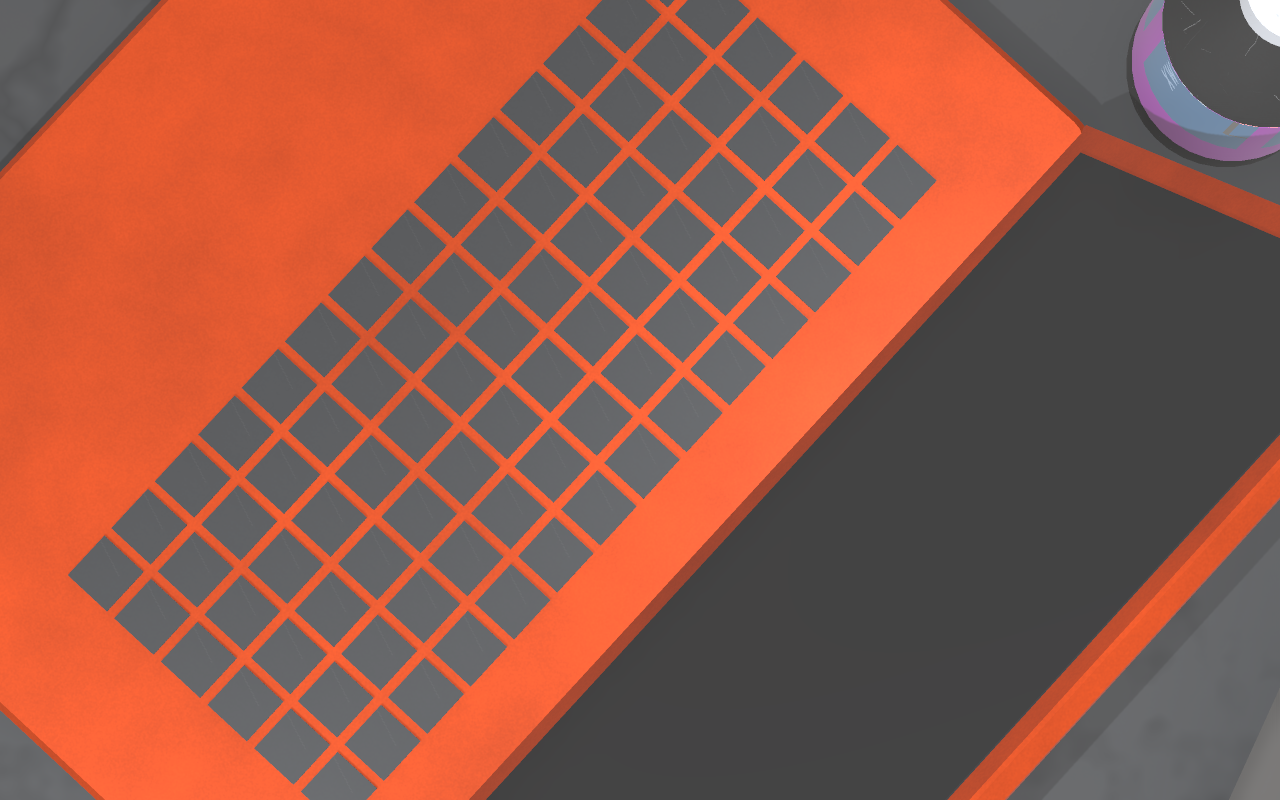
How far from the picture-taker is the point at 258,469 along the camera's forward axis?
1.240m

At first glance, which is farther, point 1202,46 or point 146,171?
point 146,171

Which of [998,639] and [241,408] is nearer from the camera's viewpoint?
[998,639]

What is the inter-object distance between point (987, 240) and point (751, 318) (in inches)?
2.93

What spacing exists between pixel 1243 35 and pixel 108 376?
1.161 ft

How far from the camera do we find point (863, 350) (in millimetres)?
1244

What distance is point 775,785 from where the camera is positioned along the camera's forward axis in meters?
1.114

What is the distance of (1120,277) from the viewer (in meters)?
1.170

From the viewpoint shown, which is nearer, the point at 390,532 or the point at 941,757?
the point at 941,757

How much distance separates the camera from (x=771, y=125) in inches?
49.12

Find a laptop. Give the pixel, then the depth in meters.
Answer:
(604, 404), 1.242 meters

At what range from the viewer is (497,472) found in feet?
4.072

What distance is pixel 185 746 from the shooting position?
1.235 meters

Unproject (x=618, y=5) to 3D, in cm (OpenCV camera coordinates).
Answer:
(-0.6, -11.9, 125.0)

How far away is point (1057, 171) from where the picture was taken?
48.91 inches

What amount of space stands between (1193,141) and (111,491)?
33.8cm

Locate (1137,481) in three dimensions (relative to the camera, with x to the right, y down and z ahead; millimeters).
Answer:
(131, 21, 1090)

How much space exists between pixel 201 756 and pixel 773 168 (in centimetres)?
24.5
